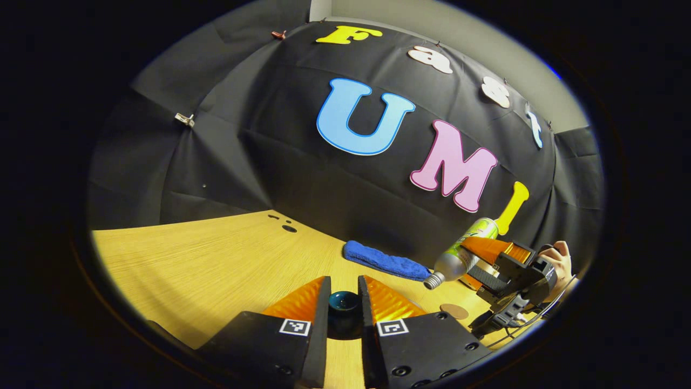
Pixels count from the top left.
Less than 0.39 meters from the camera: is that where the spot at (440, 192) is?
no
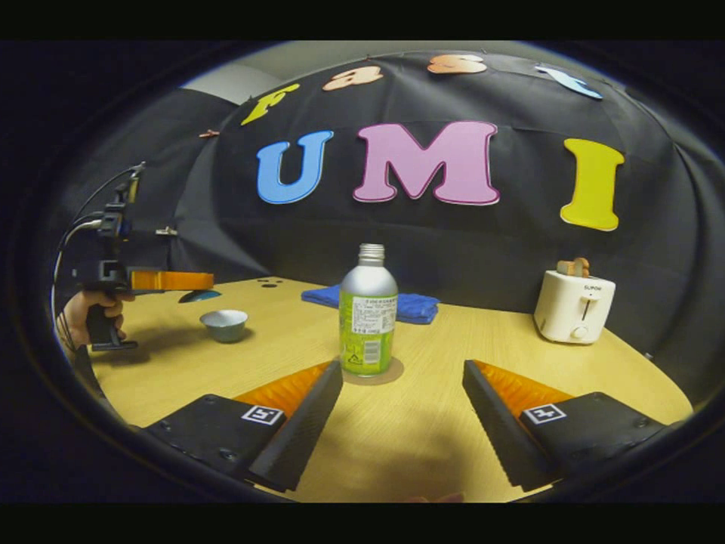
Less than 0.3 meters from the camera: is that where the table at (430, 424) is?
yes
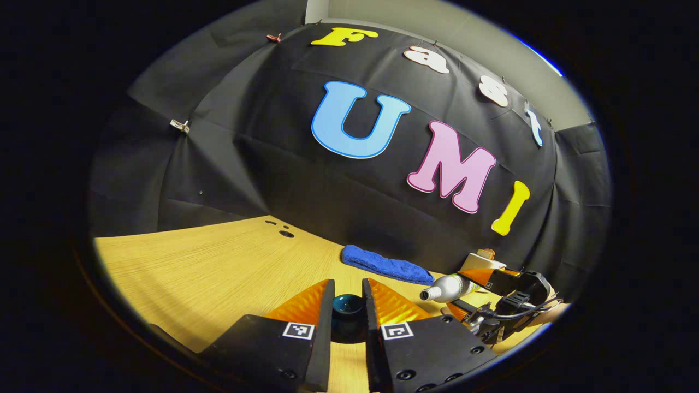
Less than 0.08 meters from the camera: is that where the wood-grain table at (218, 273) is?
no
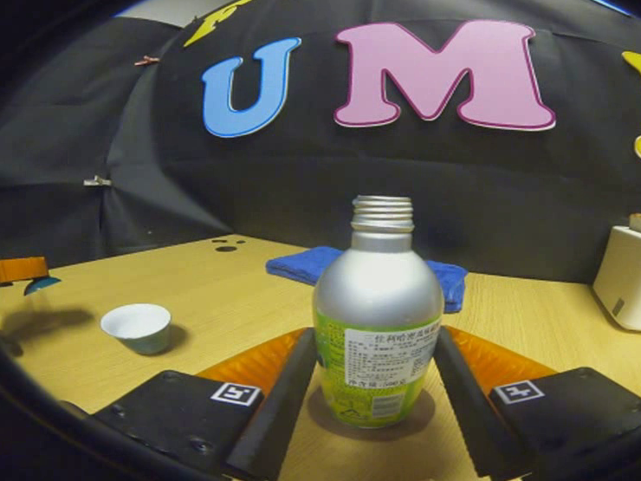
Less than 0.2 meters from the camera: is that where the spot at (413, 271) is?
yes
